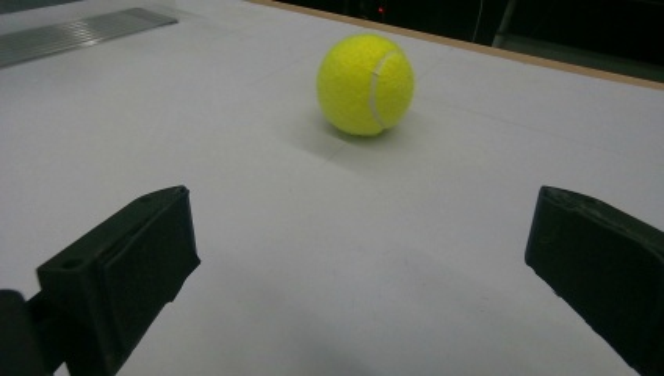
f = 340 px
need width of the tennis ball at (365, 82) 6 cm.
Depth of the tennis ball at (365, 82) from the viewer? 20 cm.
